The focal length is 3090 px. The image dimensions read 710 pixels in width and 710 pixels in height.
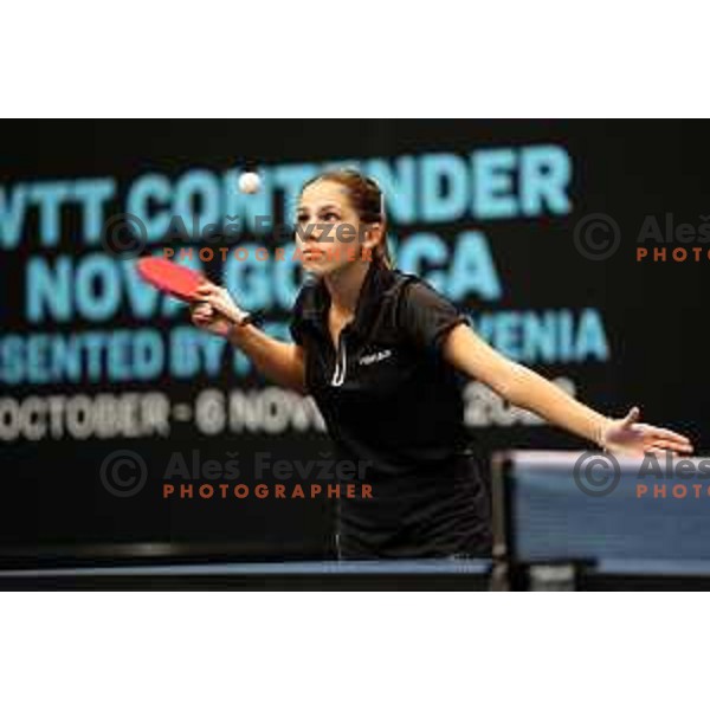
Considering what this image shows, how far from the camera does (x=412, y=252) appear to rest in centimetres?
1387

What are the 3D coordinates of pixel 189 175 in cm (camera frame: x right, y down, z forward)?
(-78, -84, 1452)

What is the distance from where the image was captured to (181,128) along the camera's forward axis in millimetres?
14484

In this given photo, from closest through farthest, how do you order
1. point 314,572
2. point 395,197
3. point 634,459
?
1. point 314,572
2. point 634,459
3. point 395,197

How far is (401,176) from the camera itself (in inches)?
545

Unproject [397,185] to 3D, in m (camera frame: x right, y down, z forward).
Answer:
(0.19, -0.76, 13.85)

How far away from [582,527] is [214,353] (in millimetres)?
7187

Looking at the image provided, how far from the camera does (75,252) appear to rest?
48.4 ft

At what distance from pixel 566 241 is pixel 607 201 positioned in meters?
0.25

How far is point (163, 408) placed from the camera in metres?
14.6

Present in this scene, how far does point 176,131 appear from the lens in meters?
14.5

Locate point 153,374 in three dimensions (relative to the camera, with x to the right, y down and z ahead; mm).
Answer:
(-949, 92, 14539)

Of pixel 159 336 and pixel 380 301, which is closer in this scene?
pixel 380 301

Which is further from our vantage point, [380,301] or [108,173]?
[108,173]

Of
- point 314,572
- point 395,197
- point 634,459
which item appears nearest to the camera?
point 314,572

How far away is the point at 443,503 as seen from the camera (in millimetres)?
7250

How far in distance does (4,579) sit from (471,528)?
3.76ft

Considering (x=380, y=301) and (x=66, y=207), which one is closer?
(x=380, y=301)

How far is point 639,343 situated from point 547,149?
3.10 feet

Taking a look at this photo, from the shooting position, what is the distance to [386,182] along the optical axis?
45.5 ft

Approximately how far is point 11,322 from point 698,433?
11.4 feet

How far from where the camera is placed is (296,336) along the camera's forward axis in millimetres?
7613

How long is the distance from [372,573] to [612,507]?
1.49 metres
